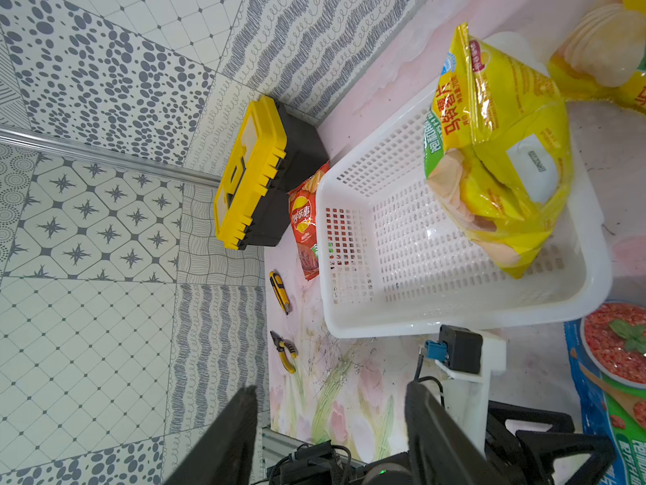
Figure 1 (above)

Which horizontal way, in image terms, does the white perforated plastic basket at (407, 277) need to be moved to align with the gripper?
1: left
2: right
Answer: 1
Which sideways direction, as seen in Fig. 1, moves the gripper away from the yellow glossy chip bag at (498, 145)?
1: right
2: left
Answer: 2
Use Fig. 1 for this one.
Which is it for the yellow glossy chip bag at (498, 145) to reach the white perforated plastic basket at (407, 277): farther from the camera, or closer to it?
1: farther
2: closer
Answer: 1
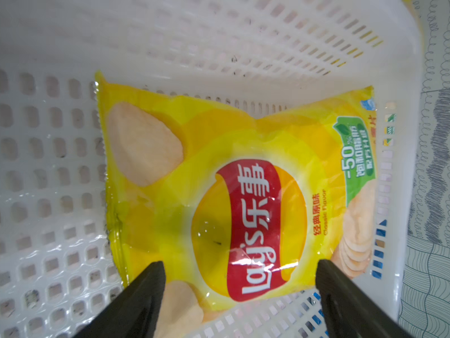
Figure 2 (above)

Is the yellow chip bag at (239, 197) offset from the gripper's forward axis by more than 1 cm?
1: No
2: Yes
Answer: 2
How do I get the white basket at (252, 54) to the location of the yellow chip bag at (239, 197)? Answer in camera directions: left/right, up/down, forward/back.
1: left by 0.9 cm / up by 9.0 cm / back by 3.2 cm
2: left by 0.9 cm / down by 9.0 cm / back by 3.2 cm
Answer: 2
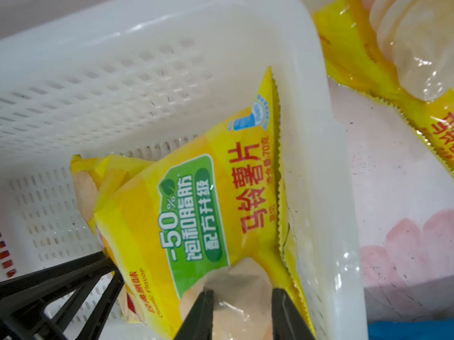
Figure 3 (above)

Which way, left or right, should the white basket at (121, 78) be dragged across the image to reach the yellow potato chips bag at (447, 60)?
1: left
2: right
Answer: 2
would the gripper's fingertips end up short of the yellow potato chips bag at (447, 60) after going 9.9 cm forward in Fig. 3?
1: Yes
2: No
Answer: 2
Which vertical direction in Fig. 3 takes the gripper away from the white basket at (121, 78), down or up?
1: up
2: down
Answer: 2
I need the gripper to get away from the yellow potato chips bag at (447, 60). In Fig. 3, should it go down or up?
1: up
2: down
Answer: 2
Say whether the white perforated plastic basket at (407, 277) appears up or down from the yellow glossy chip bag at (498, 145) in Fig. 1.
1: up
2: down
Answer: 2
